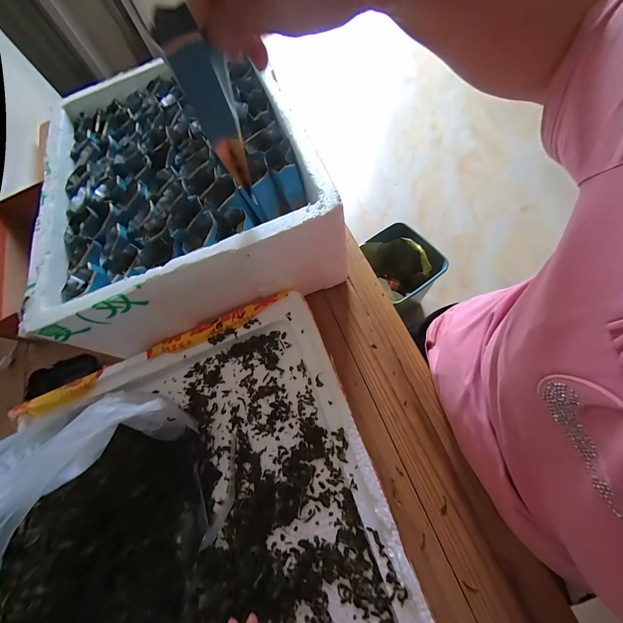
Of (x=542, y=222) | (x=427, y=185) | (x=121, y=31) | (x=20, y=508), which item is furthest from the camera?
(x=121, y=31)

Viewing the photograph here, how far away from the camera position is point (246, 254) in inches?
11.23

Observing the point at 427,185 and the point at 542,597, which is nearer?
the point at 542,597

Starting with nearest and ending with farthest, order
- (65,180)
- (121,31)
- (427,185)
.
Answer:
(65,180)
(427,185)
(121,31)

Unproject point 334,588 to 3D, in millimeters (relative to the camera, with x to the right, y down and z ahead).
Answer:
(23, 278, 268)

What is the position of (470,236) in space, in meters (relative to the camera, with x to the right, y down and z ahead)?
(0.625, -0.296, 1.049)

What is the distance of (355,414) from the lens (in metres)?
0.349

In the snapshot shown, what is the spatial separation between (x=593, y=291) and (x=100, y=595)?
1.607ft

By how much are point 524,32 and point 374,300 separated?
0.287 m

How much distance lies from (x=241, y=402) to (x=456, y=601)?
30.4cm

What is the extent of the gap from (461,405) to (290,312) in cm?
22.9

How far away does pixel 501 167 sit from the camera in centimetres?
108.6

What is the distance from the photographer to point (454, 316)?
1.259 feet

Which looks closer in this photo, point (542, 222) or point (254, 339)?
point (254, 339)

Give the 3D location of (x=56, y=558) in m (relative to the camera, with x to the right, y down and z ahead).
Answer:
(-0.244, 0.236, 0.254)

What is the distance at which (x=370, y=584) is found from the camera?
0.264 m

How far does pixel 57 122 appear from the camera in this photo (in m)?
0.433

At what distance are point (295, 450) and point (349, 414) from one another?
0.271 ft

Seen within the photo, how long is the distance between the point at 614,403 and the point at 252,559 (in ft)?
1.123

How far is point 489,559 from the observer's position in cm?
27.0

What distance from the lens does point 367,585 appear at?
26.4 cm

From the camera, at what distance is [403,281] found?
35.41 inches

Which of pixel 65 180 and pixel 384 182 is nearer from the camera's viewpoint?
pixel 65 180
